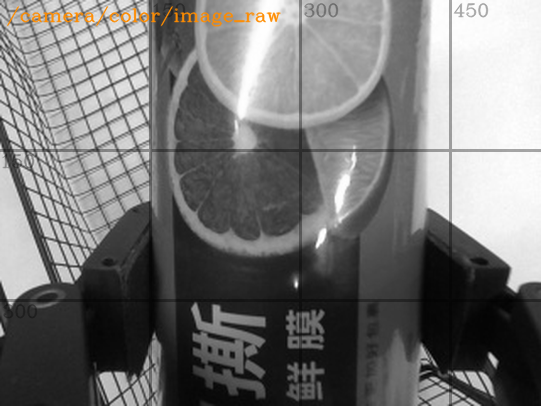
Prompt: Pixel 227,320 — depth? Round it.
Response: 7 cm

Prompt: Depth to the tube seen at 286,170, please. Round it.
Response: 6 cm

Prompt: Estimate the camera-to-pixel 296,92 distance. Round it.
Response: 6 cm

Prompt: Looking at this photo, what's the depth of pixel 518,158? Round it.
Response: 25 cm

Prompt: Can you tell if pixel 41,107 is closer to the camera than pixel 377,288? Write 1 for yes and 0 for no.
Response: 0

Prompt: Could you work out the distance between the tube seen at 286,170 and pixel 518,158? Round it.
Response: 24 cm

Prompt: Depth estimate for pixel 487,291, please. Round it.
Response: 7 cm

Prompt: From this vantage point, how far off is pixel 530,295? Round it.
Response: 7 cm

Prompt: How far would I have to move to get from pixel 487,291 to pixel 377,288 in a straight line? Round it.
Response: 2 cm

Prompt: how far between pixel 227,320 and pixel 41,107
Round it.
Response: 25 cm

